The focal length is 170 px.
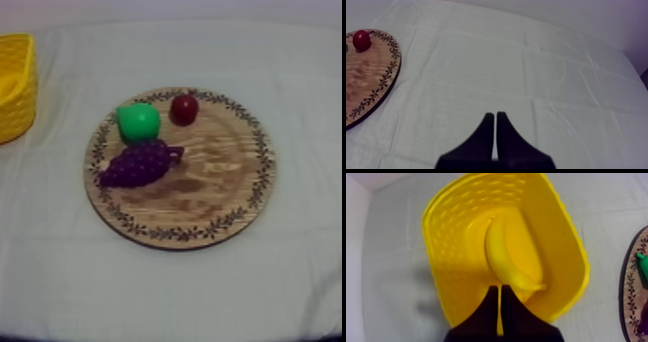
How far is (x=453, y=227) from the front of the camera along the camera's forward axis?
0.285 m

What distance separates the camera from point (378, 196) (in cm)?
39.5

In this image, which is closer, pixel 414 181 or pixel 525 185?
pixel 525 185

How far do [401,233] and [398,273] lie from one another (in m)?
0.095

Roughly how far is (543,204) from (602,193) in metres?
0.193

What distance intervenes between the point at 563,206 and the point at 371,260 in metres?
0.440

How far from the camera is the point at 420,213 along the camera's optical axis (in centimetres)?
35.6

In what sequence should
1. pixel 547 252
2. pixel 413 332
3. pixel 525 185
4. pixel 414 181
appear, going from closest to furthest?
pixel 525 185 → pixel 547 252 → pixel 413 332 → pixel 414 181

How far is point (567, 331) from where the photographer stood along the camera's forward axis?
27.3 cm

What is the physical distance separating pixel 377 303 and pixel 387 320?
0.050 m

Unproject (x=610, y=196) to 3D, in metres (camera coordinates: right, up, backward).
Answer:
(0.250, 0.138, -0.303)

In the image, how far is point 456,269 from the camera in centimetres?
27.8

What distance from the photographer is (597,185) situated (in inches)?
12.23

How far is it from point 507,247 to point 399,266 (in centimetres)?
24.2

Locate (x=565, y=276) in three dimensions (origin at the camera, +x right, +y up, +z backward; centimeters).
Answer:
(9.6, -2.5, -23.1)

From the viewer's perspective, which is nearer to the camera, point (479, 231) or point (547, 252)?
point (547, 252)

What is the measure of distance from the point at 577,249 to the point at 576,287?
0.146 ft

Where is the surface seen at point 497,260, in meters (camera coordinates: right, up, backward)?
(0.001, -0.003, -0.298)

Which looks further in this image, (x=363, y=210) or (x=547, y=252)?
(x=363, y=210)

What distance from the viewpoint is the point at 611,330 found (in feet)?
0.843

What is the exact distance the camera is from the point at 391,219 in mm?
371

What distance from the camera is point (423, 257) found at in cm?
33.7

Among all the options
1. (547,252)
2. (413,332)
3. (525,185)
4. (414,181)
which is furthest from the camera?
(414,181)
